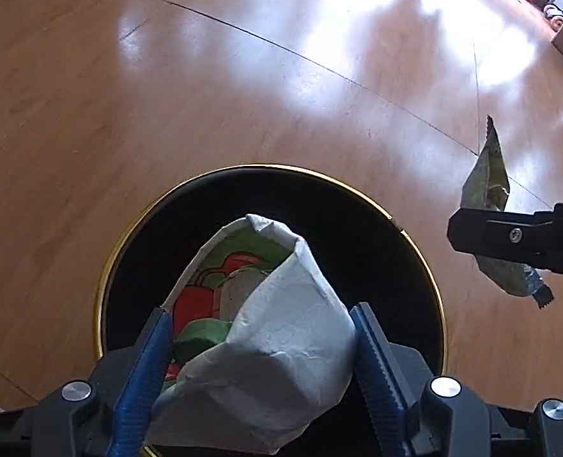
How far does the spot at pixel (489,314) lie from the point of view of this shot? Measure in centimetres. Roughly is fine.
Around 62 cm.
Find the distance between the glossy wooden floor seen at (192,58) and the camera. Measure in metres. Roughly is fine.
Around 0.71 m.
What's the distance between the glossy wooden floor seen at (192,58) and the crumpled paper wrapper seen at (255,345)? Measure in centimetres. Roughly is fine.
Around 74 cm.
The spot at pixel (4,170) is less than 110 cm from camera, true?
Yes.
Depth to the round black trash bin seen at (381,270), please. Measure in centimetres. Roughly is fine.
Around 33 cm.
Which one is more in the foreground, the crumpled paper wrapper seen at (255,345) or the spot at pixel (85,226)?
The crumpled paper wrapper seen at (255,345).
